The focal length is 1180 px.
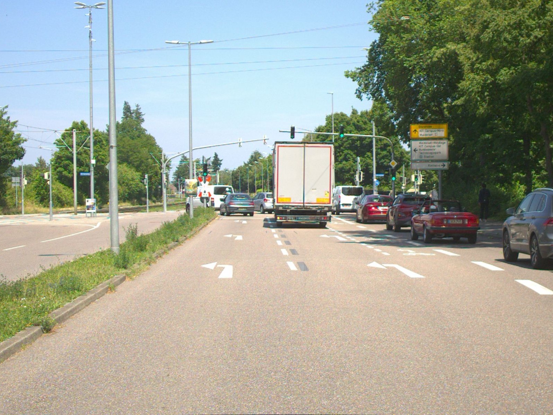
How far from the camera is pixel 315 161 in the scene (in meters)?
51.1

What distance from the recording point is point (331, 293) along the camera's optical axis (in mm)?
17746

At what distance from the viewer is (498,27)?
50696mm

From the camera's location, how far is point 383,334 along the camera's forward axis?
12.6 metres

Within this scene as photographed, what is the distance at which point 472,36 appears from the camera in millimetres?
56673

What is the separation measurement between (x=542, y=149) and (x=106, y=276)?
3970 centimetres

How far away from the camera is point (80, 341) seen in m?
12.1

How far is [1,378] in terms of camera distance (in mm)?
9673

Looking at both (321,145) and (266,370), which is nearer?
(266,370)

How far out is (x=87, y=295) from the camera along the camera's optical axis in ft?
53.0

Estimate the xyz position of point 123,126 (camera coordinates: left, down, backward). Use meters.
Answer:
(3.33, -1.76, -25.78)

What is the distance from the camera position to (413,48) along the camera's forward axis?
208 ft

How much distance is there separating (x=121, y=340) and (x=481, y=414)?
5068 mm

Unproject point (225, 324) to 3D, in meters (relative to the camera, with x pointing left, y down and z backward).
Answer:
(0.59, 1.33, -13.62)

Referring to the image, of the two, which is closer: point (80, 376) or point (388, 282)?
point (80, 376)

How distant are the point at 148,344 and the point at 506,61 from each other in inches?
1556

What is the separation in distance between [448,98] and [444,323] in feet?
186

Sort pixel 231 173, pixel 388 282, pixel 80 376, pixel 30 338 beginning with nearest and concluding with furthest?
pixel 80 376 < pixel 30 338 < pixel 388 282 < pixel 231 173

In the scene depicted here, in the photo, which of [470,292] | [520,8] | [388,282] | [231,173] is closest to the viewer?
[470,292]

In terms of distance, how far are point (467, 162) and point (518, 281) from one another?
53.2 m

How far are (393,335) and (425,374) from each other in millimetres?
2702

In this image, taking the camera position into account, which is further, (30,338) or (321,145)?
(321,145)

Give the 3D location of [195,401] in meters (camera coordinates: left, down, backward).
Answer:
(0.59, 1.40, -8.60)
